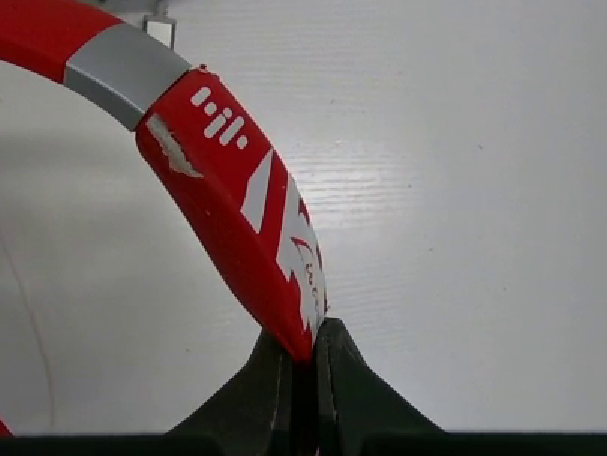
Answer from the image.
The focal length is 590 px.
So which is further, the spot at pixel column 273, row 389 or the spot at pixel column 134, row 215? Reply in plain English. Out of the spot at pixel column 273, row 389 and the spot at pixel column 134, row 215, the one further from the camera is the spot at pixel column 134, row 215.
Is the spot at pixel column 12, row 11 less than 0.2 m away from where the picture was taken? Yes
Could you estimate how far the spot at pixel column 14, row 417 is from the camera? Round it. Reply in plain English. The image puts the spot at pixel column 14, row 417 at a depth of 0.32 m.
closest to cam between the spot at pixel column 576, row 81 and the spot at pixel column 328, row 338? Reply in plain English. When the spot at pixel column 576, row 81 and the spot at pixel column 328, row 338 are compared by distance to the camera, the closer is the spot at pixel column 328, row 338.
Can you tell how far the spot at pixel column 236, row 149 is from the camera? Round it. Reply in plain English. From where the picture was taken, the spot at pixel column 236, row 149 is about 0.10 m away.
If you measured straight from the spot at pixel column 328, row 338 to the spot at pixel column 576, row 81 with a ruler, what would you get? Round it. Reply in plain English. The spot at pixel column 328, row 338 and the spot at pixel column 576, row 81 are 0.37 m apart.
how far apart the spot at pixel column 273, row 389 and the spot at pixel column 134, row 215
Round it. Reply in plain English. The spot at pixel column 134, row 215 lies at a distance from the spot at pixel column 273, row 389 of about 0.26 m.
